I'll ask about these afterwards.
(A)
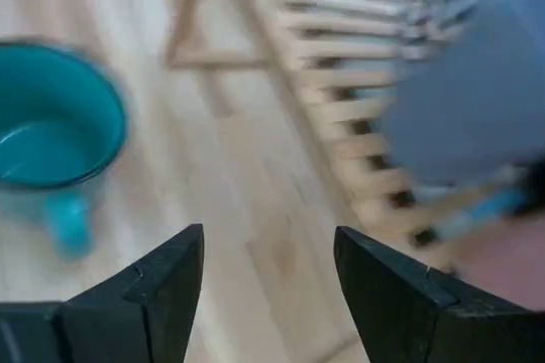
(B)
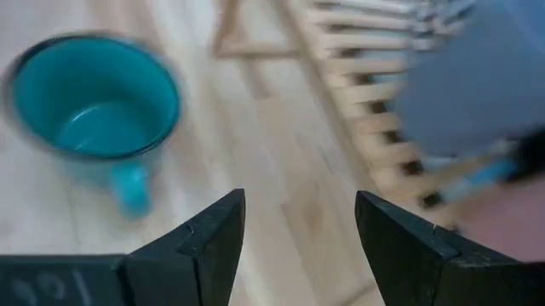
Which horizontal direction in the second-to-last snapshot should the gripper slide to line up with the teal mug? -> left
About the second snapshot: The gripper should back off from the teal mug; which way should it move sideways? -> right
